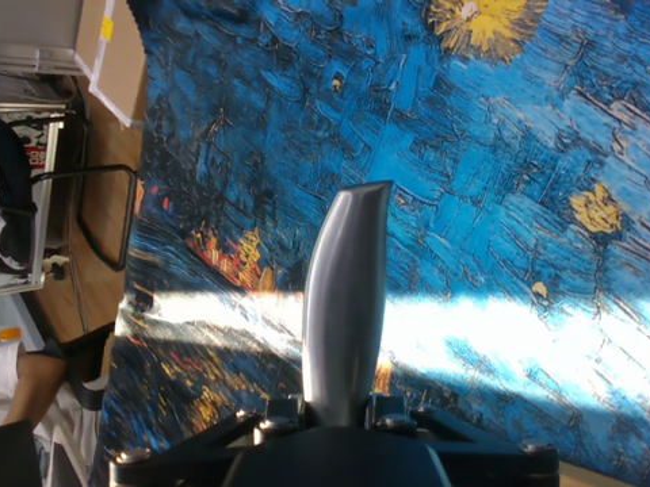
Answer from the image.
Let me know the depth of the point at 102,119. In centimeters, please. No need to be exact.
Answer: Roughly 289 cm.
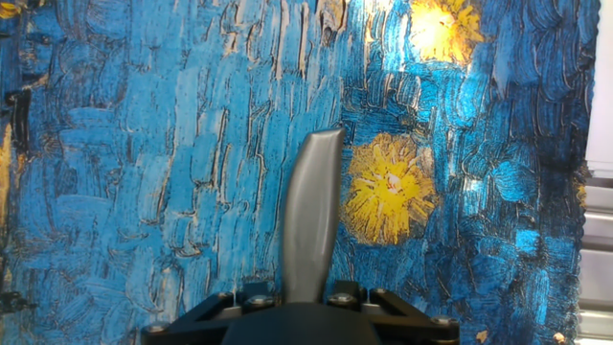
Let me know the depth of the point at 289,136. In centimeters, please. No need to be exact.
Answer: Roughly 26 cm.
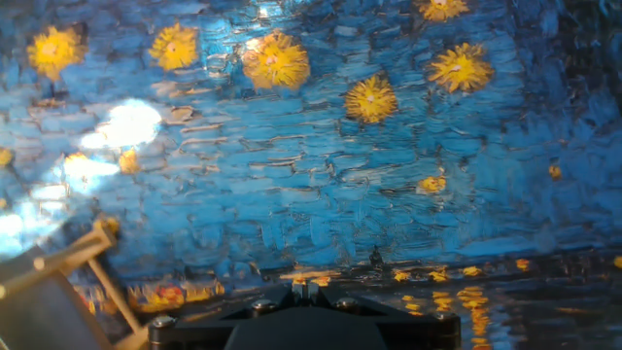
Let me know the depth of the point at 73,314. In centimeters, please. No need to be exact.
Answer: Roughly 45 cm.
